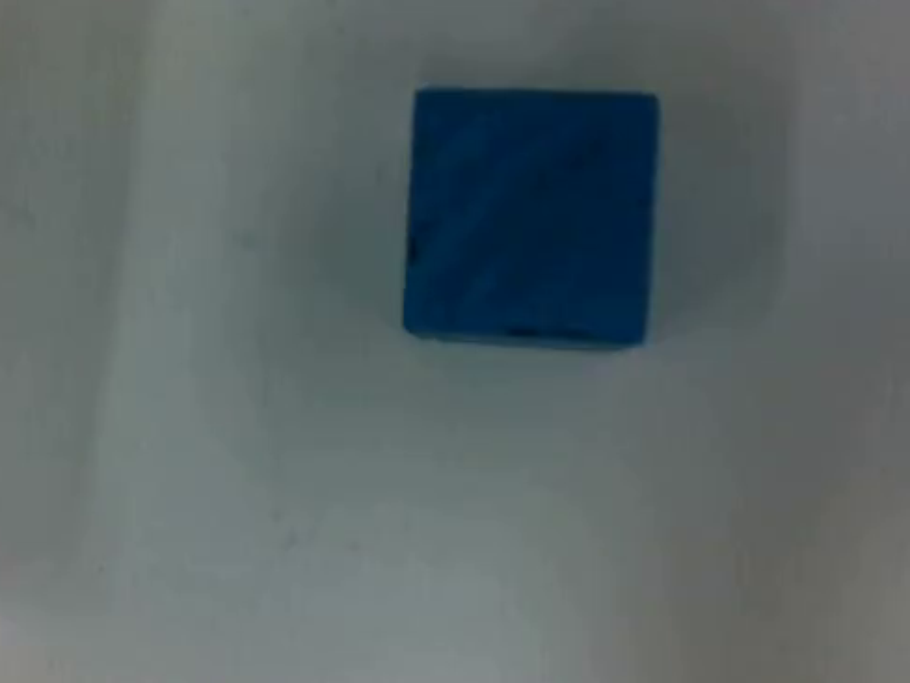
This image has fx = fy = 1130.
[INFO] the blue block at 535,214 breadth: 5.0 centimetres
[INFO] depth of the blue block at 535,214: 23.4 centimetres
